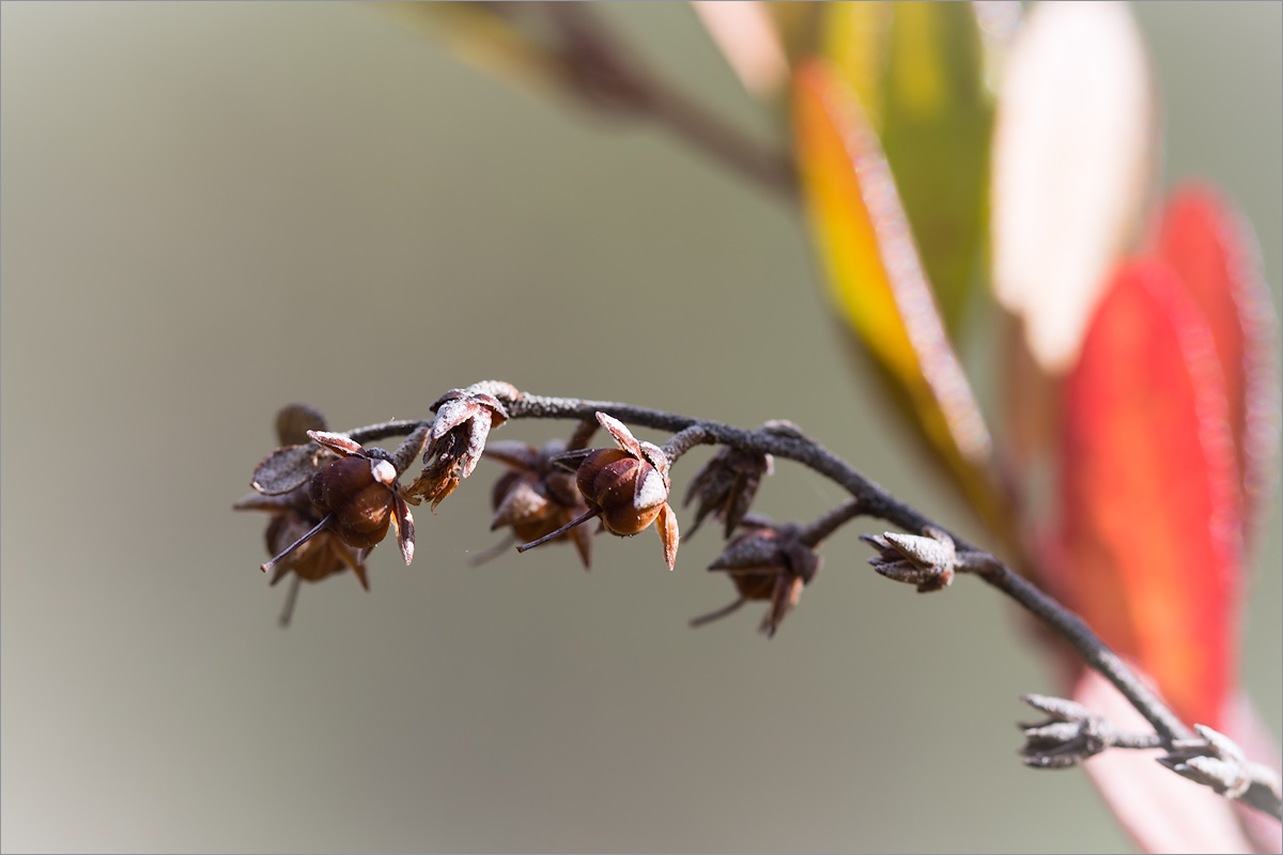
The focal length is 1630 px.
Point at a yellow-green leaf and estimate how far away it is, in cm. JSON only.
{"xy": [881, 271], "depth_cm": 8.7}
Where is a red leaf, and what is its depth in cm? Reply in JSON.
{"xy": [1155, 490], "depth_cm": 8.3}
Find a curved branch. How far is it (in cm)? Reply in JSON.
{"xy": [894, 515], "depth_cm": 6.3}
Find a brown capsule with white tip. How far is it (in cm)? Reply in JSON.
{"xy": [623, 488], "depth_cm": 5.7}
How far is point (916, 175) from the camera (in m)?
0.100
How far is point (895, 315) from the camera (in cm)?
8.8
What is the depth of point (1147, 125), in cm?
10.4
